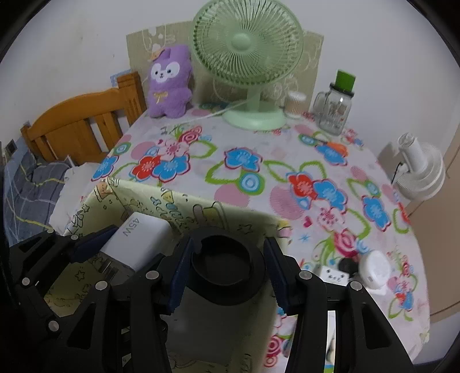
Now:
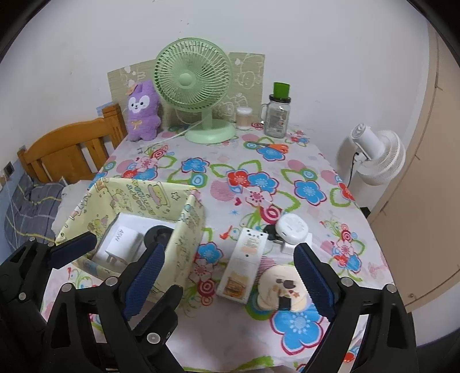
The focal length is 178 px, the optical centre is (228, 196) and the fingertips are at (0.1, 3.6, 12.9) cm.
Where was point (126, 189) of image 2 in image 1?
[150, 203]
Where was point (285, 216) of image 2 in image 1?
[371, 254]
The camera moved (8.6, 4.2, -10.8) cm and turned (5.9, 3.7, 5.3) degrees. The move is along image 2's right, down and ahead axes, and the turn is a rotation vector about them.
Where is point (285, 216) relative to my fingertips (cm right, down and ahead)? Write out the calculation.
In image 1: (371, 254)
Lens distortion: too large to triangulate
Depth by eye: about 26.8 cm
Right of the camera: about 8.9 cm
Down from the camera: about 3.2 cm
From the fingertips = (right, down, depth) - fingertips = (8.9, 3.2, 26.8) - (0.1, 3.6, 12.9) = (8.8, -0.4, 13.9) cm
Between the fingers? no
